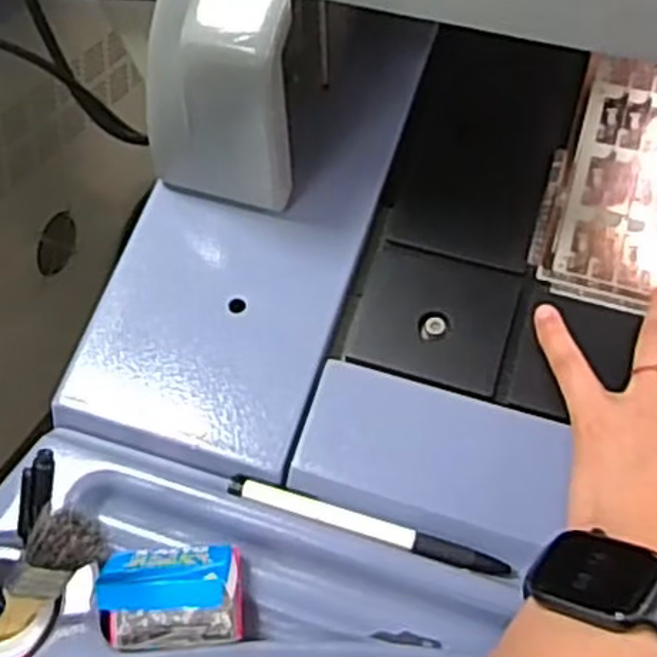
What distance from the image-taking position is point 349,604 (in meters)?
0.435

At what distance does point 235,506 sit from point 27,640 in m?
0.112

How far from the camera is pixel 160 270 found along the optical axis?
1.629ft

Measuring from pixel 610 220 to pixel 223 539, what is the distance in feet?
0.886

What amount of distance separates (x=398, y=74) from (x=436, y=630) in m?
0.316

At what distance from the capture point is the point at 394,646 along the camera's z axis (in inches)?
16.81

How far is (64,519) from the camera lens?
350 millimetres

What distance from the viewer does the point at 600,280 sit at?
49.2 centimetres

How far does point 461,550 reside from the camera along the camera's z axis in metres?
0.431

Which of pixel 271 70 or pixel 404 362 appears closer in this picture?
pixel 271 70

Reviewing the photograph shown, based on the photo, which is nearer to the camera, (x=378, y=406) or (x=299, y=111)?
(x=378, y=406)

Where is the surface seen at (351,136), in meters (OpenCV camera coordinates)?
(0.013, -0.112, 0.536)

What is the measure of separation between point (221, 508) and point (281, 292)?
0.386ft

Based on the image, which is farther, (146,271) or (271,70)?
(146,271)

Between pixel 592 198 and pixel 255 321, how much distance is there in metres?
0.198

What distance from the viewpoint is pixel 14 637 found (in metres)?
0.406

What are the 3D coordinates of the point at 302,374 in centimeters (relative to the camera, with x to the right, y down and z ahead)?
(-1.4, 2.3, 46.9)

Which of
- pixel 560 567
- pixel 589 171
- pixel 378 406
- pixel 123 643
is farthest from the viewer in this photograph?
pixel 589 171

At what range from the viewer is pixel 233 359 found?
1.555 feet

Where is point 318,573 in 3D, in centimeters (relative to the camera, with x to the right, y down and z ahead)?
(-0.5, 11.6, 43.8)

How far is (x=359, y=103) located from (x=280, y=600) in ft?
0.937

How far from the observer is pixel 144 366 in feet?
1.545

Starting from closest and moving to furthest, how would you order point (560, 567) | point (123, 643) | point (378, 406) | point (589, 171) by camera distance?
point (560, 567), point (123, 643), point (378, 406), point (589, 171)
